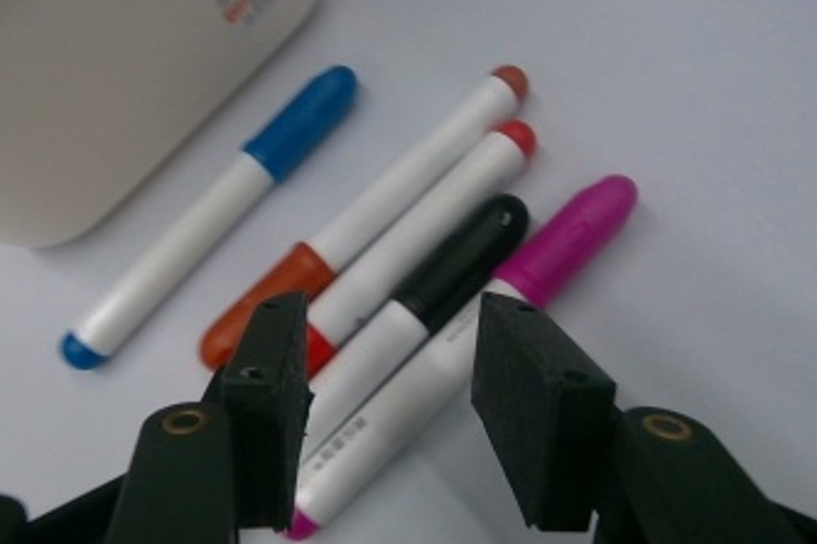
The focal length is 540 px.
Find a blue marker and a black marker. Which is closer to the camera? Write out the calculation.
Blue marker: pixel (298, 123), depth ≈ 18.1 cm
Black marker: pixel (460, 258), depth ≈ 15.2 cm
Depths: 15.2 < 18.1
Answer: black marker
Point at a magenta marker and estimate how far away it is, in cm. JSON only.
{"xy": [570, 234], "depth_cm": 14.8}
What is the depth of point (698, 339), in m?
0.145
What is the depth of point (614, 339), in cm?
14.9
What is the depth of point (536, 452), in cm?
7.4
